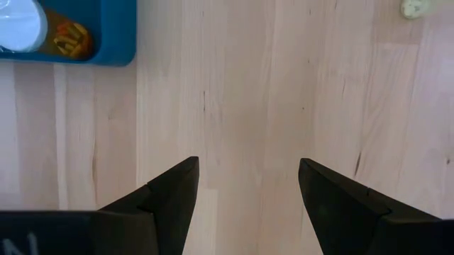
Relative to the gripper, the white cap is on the left.
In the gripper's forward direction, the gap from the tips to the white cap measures 0.098 m.
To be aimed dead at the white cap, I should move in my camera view up.
